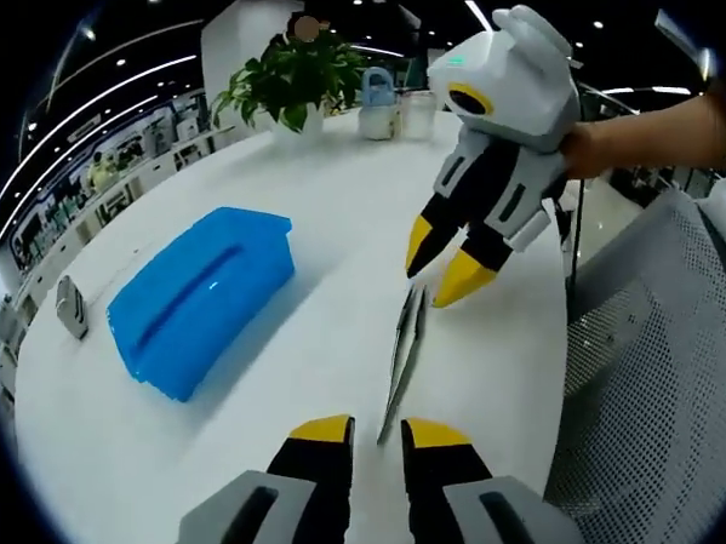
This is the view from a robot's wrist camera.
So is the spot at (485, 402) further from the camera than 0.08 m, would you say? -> yes
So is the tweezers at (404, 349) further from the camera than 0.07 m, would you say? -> yes
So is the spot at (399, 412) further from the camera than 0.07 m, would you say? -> yes
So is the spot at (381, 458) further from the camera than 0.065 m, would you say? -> yes
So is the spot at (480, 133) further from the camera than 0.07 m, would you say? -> yes
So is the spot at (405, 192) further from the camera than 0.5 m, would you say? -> no
